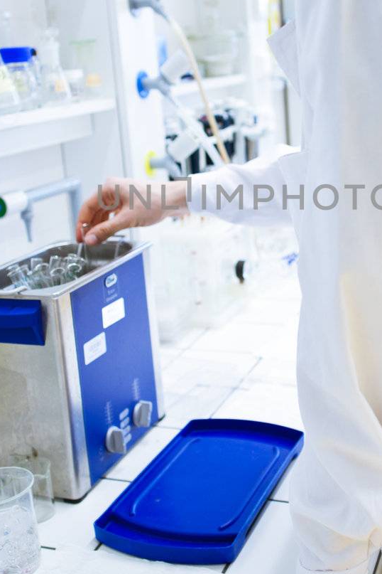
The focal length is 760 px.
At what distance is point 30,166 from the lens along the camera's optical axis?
1677mm

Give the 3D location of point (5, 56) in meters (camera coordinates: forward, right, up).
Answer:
(1.32, -0.32, 0.40)

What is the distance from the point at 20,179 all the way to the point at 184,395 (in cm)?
59

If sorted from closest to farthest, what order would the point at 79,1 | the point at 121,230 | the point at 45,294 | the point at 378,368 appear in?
1. the point at 378,368
2. the point at 45,294
3. the point at 121,230
4. the point at 79,1

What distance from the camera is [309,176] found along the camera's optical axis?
0.69 metres

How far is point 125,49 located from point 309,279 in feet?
3.74

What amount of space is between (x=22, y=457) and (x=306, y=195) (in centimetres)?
64

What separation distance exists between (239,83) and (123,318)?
4.59 ft

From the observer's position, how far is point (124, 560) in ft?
3.25

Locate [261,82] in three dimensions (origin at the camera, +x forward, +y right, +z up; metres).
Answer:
(2.48, 0.23, 0.68)

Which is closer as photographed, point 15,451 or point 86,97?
point 15,451

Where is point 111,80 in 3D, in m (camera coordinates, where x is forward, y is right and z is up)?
(1.70, -0.18, 0.47)

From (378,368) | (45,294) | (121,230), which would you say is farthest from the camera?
(121,230)

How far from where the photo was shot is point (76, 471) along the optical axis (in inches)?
44.0

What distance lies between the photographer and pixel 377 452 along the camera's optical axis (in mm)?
683

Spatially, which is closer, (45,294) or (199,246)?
(45,294)

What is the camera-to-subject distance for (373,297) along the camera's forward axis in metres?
0.65

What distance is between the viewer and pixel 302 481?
76 cm

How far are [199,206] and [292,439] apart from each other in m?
0.42

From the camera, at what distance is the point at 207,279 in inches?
69.5

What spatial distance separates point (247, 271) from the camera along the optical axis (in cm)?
189

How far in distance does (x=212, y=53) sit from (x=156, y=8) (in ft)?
2.02

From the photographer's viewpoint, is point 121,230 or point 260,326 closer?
point 121,230
